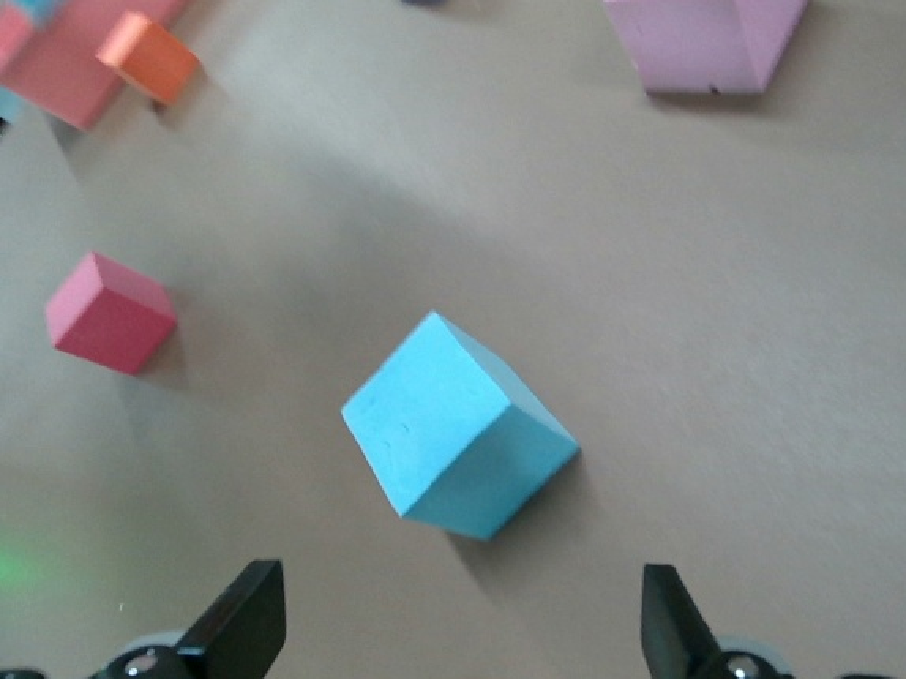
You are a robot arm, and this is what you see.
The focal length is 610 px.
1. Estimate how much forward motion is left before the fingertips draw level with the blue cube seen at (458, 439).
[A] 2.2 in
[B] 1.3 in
[A]
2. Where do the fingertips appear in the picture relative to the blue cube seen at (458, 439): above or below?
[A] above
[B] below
[B]
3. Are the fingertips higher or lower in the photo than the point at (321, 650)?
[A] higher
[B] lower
[A]
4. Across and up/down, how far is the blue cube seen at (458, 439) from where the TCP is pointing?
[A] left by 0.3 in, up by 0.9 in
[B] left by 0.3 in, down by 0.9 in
[A]
